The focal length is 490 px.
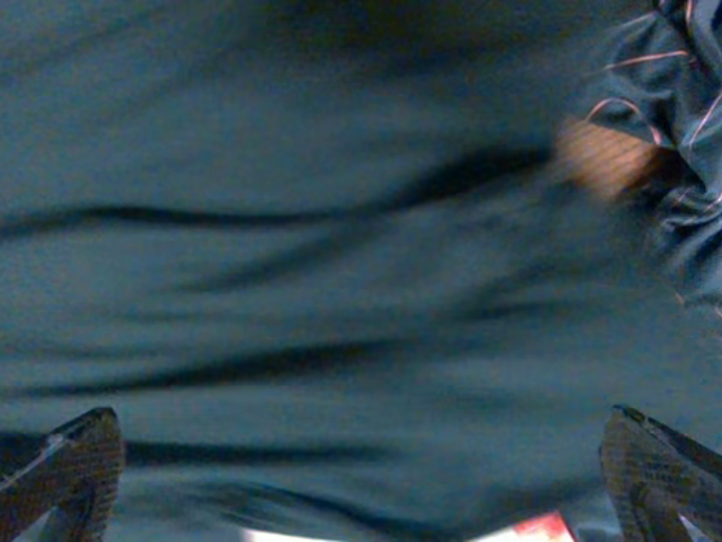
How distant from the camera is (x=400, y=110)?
24.3cm

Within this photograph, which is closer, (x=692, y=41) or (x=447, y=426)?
(x=692, y=41)

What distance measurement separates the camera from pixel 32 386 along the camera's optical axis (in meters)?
0.273

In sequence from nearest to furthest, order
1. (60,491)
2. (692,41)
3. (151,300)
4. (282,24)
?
(60,491), (692,41), (282,24), (151,300)

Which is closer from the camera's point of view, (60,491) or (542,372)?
(60,491)

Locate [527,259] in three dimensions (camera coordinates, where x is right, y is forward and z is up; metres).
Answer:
(0.084, 0.247, 0.006)

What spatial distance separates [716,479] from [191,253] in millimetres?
239

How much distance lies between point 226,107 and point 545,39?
0.520ft

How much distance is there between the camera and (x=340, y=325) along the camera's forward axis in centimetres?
25.7

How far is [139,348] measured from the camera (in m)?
0.266

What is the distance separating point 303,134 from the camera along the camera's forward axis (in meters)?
0.248

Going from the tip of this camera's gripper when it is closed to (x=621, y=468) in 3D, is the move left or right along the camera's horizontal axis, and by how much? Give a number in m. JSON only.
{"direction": "right", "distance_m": 0.049}

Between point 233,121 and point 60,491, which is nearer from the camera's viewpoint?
point 60,491

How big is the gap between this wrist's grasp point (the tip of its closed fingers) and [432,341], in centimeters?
16.4

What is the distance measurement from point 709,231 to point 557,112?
86 mm

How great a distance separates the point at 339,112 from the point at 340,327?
11.0cm

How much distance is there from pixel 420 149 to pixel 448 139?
1.5 cm

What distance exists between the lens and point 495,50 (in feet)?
0.775

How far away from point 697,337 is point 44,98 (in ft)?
1.166

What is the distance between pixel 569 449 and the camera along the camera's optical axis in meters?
0.253

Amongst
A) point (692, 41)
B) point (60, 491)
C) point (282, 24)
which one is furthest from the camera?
point (282, 24)

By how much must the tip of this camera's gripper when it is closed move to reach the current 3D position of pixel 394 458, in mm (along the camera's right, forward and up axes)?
(19, 169, -67)

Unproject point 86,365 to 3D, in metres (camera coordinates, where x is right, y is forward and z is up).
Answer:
(-0.153, 0.269, -0.052)

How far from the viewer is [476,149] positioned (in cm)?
24.3

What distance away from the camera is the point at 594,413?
25.0cm

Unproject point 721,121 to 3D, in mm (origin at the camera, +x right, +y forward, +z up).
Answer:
(146, 196, 61)

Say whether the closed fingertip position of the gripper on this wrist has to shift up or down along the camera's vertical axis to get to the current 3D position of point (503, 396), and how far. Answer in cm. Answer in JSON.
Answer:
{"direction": "down", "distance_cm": 3.1}
